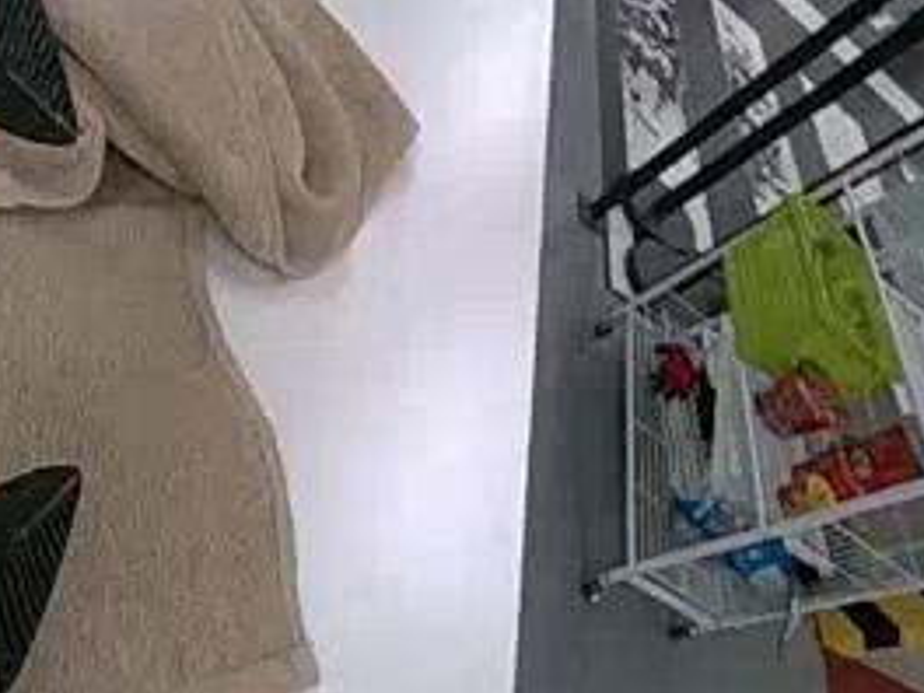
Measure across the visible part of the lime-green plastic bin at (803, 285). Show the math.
Actual size ≈ 29.3 cm
Edge pixels: (735, 326), (874, 280)
Apparent size = √((874 − 735)² + (326 − 280)²) = 146 px
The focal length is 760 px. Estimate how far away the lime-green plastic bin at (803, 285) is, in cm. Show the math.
Distance from the camera = focal length × actual size / apparent size = 760 × 29.3 / 146 = 152.5 cm
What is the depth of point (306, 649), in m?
0.28
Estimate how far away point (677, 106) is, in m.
2.96
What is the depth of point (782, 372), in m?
1.41
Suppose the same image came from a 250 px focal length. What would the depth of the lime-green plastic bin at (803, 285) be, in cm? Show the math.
Distance from the camera = focal length × actual size / apparent size = 250 × 29.3 / 146 = 50.2 cm
